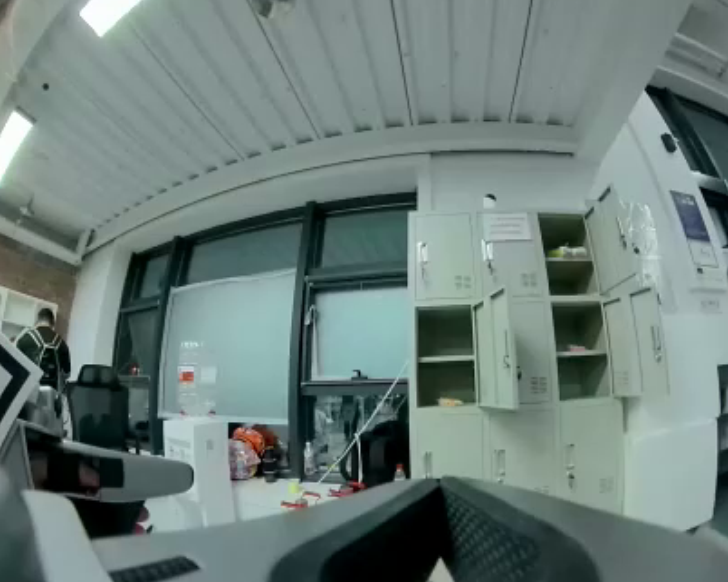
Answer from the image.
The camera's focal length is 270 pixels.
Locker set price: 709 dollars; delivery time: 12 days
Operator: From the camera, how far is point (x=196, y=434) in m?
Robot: 1.38 meters
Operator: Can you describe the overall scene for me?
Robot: This is an indoor room with a ribbed white ceiling and dark-framed windows partly covered by pale blinds. A bank of pale metal lockers stands against the wall, with some of its doors hanging open. A person wearing a backpack is off to the left, and parts of the robot or gripper fill the bottom of the view.
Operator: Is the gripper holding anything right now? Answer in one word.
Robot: No
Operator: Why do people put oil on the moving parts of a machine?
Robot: Oil reduces friction, so the parts move smoothly and wear out more slowly.
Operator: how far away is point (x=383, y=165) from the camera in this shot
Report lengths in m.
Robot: 2.08 meters
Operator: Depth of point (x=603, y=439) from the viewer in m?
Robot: 0.70 meters
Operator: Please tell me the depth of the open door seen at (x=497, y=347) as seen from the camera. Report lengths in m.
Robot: 0.85 meters
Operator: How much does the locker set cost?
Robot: 709 dollars
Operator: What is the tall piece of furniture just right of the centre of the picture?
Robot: A bank of metal lockers
